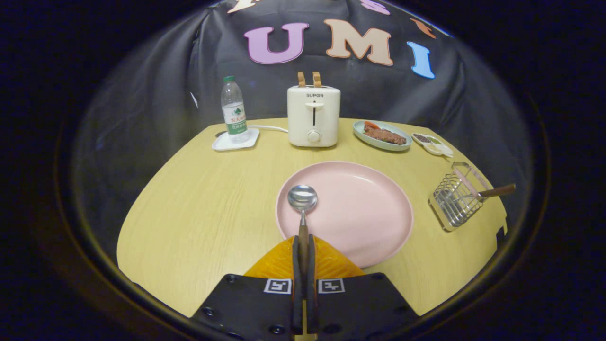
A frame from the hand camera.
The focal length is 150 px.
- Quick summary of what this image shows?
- A wide-angle gripper view of a tabletop set with a toaster, plates, food, a bottle and a wire basket, with a spoon in the jaws.
- Give me the depth of point (404, 78). Use cm.
- 51.8 centimetres
- Check which of the pink plate at pixel (360, 208) and the toaster at pixel (314, 115) is farther from the camera.
- the toaster
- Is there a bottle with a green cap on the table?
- Yes, at the back left.
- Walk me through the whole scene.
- A gripper holds a spoon over a pink plate on a light wood-look table. Behind it are a bottle on a small white dish, a white toaster with two slices sticking out, and an oval plate of reddish-brown food, with a wire basket off to the right. Dark fabric with colorful letters hangs at the back.
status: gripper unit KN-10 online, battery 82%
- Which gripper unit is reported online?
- KN-10
- The pale wooden table at pixel (208, 208) is how far from the camera, in cm?
- 23.5 centimetres
